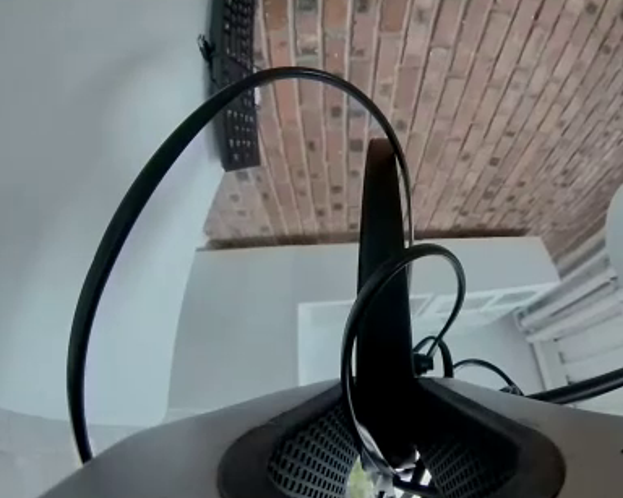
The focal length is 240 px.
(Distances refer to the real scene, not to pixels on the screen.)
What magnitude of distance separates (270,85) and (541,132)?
793 millimetres

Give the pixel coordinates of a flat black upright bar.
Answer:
[380, 266]

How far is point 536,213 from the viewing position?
0.81 m

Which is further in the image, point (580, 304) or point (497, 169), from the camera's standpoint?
point (580, 304)

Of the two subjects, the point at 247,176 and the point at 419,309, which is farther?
the point at 419,309

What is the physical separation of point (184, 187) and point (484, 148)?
779 millimetres

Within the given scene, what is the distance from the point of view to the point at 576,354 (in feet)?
3.95

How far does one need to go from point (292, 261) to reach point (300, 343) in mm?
301

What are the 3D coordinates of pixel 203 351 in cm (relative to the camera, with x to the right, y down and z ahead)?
(-37.8, 33.7, 80.6)

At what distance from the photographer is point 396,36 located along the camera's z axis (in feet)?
1.34

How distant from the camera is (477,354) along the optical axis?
1652 mm

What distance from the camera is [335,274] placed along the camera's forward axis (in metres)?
0.89

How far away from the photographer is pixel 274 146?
0.68 m

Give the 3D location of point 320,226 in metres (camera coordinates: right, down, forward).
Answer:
(0.034, -0.090, 0.979)

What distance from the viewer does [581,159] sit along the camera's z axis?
1.737ft

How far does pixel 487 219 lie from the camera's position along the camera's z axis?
88.8 centimetres

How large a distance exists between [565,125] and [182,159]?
3.199 feet

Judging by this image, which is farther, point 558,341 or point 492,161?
point 558,341
